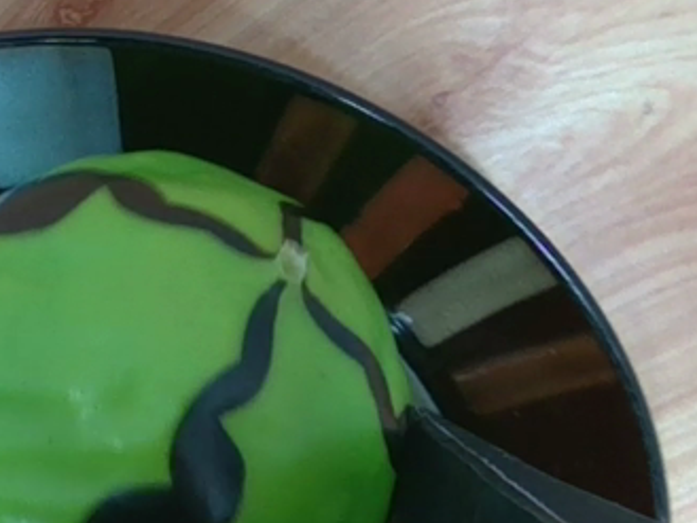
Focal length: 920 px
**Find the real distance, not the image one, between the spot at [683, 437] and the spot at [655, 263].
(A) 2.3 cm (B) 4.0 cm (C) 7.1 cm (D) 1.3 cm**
B

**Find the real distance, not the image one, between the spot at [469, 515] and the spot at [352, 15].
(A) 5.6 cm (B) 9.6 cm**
B

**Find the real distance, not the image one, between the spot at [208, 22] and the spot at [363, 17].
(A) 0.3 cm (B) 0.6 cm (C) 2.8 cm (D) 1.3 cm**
C

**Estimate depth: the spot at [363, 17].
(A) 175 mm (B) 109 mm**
A

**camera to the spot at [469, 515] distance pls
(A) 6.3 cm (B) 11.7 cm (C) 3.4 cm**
B

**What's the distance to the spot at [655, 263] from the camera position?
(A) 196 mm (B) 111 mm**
A

